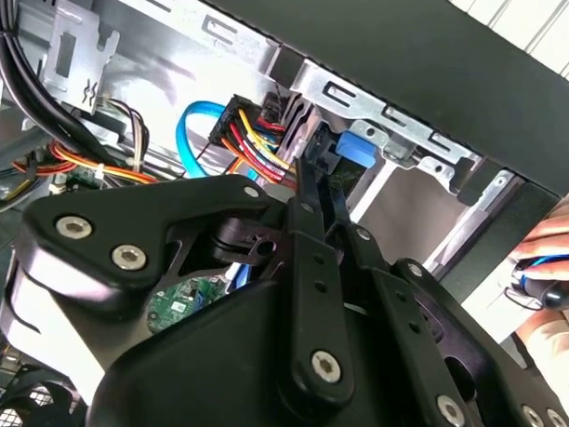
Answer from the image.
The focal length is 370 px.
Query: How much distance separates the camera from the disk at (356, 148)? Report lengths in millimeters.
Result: 152 mm.
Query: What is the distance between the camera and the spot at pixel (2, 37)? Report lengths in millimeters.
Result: 151 mm.
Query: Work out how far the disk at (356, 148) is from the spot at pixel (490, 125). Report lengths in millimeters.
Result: 50 mm.
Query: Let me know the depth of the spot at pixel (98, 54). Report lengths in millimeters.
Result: 225 mm.
